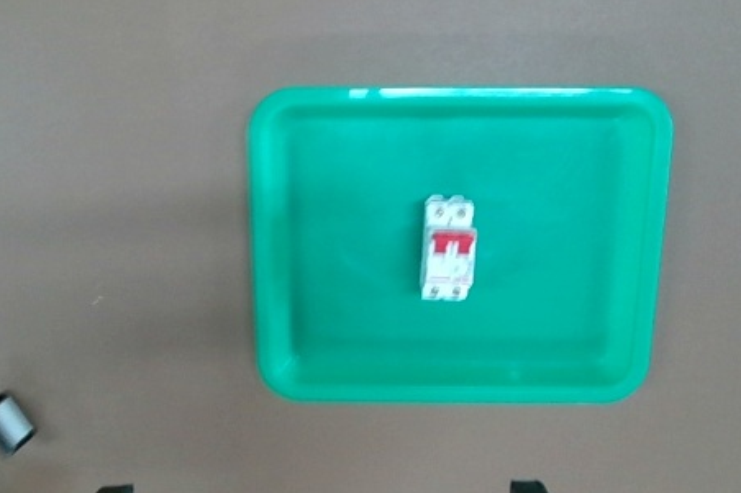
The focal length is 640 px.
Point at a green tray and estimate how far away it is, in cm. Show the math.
Pixel: (563, 169)
Opposite edges: (253, 244), (661, 244)
Size in pixels = 661 - 253 = 408 px
Real size ≈ 33.3 cm
Depth = focal length · real size / size in pixels = 640 · 33.3 / 408 = 52.2 cm
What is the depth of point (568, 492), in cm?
59.0
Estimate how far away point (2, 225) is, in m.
0.549
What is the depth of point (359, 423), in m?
0.581
